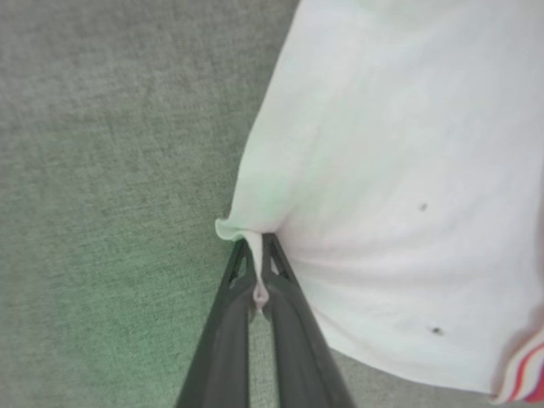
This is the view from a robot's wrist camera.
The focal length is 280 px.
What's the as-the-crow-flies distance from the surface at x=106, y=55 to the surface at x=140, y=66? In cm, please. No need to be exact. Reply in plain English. A straight line from the surface at x=106, y=55 to the surface at x=140, y=66 would be 1 cm long.
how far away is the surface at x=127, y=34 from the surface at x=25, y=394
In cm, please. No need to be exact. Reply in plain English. Straight-line distance, the surface at x=25, y=394 to the surface at x=127, y=34: 14 cm.
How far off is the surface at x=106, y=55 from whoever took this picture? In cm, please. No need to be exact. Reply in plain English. In this image, the depth of the surface at x=106, y=55 is roughly 8 cm.
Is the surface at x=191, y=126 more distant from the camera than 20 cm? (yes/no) No.
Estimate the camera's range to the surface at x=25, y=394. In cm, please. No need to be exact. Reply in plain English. The surface at x=25, y=394 appears at a camera distance of 10 cm.
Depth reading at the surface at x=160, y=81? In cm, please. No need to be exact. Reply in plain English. The surface at x=160, y=81 has a depth from the camera of 9 cm.
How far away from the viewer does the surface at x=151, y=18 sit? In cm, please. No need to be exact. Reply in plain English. The estimated depth of the surface at x=151, y=18 from the camera is 8 cm.
